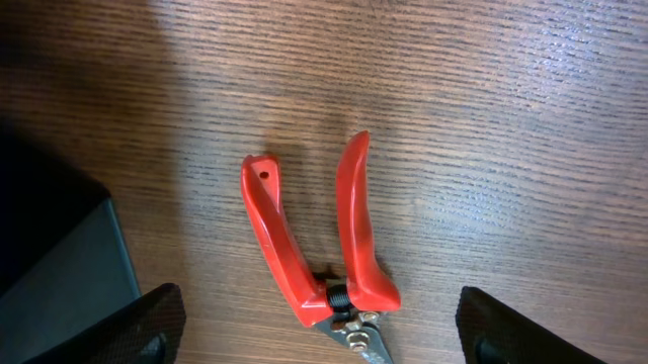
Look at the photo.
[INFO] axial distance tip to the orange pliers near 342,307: 46 mm
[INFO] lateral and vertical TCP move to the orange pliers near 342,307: Right by 10 mm, then down by 50 mm
